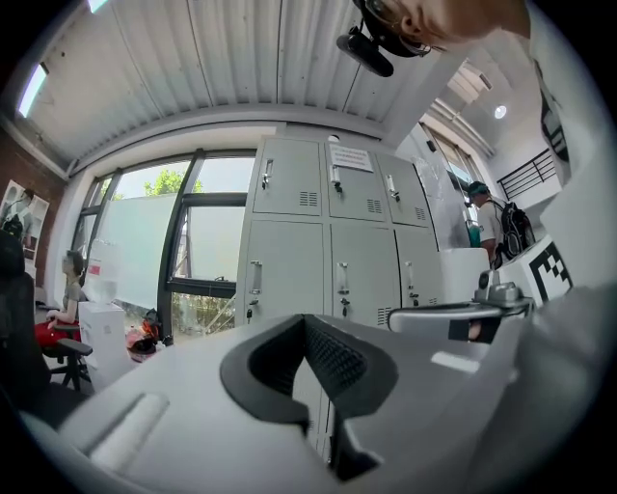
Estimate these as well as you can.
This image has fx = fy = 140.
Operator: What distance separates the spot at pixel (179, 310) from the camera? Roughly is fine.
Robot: About 1066 millimetres
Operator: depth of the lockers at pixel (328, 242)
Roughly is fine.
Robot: About 514 millimetres
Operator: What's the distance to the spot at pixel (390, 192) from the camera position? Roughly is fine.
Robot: About 628 millimetres
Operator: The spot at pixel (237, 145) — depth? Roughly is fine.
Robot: About 1392 millimetres
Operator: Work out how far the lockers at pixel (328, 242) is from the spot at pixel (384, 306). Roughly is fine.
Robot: About 320 millimetres
